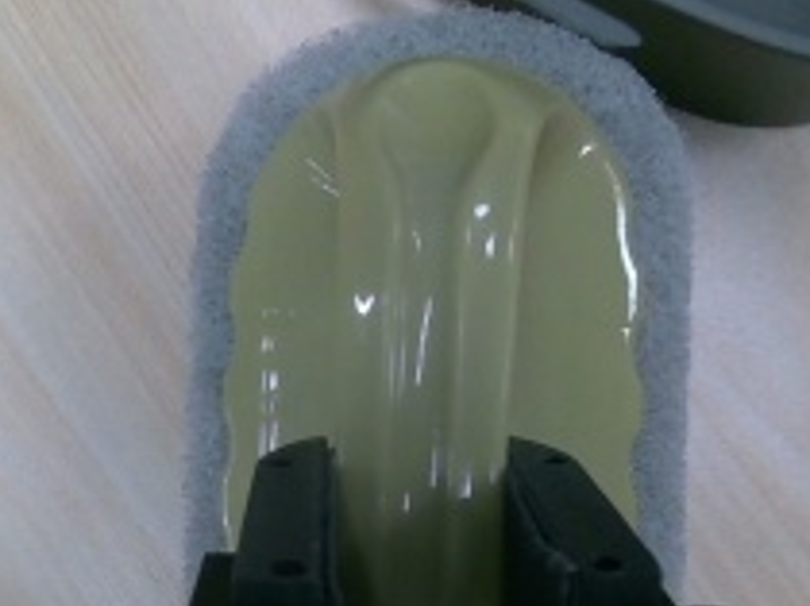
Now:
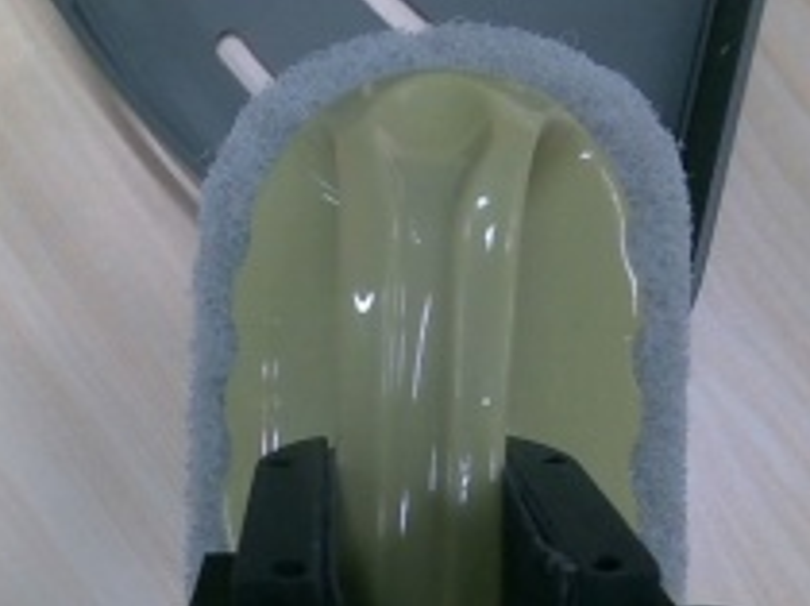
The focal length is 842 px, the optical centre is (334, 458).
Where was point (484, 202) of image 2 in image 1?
moved
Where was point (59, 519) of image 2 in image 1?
[41, 331]
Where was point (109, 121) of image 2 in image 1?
out of view
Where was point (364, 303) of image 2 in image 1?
moved
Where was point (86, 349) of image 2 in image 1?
[80, 79]
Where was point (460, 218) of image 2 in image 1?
moved
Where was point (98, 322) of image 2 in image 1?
[97, 37]
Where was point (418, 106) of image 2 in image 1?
moved
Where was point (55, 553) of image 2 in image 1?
[36, 381]
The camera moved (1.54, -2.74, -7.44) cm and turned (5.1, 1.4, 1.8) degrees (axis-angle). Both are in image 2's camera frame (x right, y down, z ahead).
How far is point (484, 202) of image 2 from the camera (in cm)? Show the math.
Same point in image 1: it moved, so can't triangulate
Estimated depth: about 9.7 cm
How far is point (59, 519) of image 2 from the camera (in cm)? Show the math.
Same point in image 1: (41, 331)
Lens distortion: small
Without the rotation = (41, 331) rotated by (-5.1, -1.4, -1.8) degrees = (18, 416)
Parallax in y = 416 - 519 = -103 px
Pixels from centre = 416 - 458 = -42 px
Depth = (focal length * move down - pixels from centre * move ahead) / parallax = (842 * (-2.74) - (-42) * (-7.44)) / (-103) = (-2307.08 - 312.48) / (-103) = -2619.56 / (-103) = 25.4 cm
